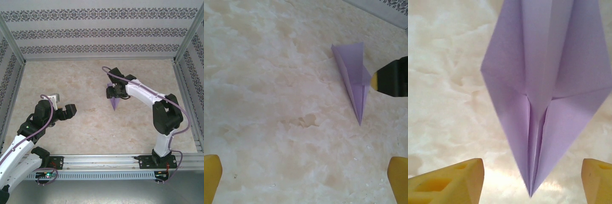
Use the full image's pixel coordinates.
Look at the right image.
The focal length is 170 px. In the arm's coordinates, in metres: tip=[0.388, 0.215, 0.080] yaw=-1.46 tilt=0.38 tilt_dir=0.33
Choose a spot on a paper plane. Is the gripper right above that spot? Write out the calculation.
Paper plane: at (545, 85)
Going straight down, the gripper lands at: (538, 137)
Offset right in the image ~ 0.006 m
Offset up in the image ~ 0.048 m
Image right, in the arm's axes = (cos(yaw), sin(yaw)) = (cos(-1.46), sin(-1.46)) = (0.111, -0.994)
Image up, in the arm's axes = (-sin(yaw), cos(yaw)) = (0.994, 0.111)
Move = offset right * image right + offset up * image up = 0.006 * (0.111, -0.994) + 0.048 * (0.994, 0.111) = (0.048, -0.001) m
New position = tip + move = (0.388, 0.215) + (0.048, -0.001) = (0.436, 0.214) m
Length of the move = sqrt(0.048**2 + (-0.001)**2) = 0.048 m
Lined up (within 0.02 m)? 0.048 >= 0.02, so no
